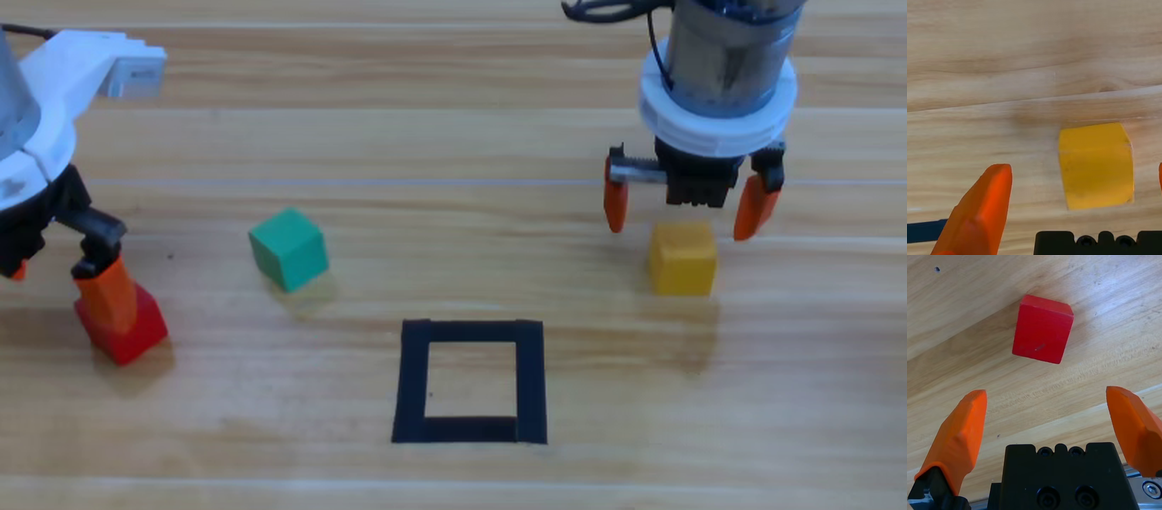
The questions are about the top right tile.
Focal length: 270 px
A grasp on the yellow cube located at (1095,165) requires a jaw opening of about 39 mm.
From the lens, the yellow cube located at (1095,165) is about 146 mm away.
